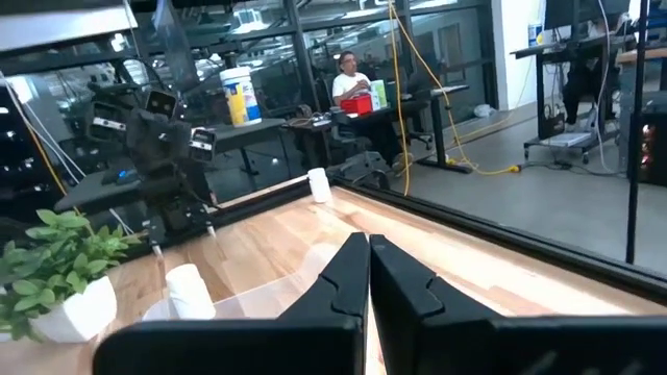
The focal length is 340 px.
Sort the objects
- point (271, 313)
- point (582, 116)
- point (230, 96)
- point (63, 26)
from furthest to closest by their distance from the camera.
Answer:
point (582, 116) > point (63, 26) > point (230, 96) > point (271, 313)

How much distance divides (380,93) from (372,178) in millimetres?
2240

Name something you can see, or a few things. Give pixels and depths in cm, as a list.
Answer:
- seated person (352, 77): 282.2 cm

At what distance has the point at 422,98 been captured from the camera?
10.521ft

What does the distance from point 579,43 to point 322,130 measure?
7.300 feet

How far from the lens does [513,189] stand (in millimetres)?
2681

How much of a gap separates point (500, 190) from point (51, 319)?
2.832 meters

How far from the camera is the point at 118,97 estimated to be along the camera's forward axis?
1.836 feet

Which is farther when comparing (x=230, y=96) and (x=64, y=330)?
(x=230, y=96)

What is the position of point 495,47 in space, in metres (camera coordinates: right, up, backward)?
(2.024, 1.842, -4.365)

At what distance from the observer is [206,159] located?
58.1 centimetres

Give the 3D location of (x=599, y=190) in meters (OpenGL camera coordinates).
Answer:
(1.828, -0.009, -2.354)

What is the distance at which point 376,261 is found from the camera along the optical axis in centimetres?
8.5

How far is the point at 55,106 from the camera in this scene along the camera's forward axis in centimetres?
287.9

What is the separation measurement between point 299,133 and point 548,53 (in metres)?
2.334

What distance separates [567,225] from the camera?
2035 millimetres

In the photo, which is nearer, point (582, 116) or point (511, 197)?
point (511, 197)

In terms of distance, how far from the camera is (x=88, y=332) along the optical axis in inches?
17.20
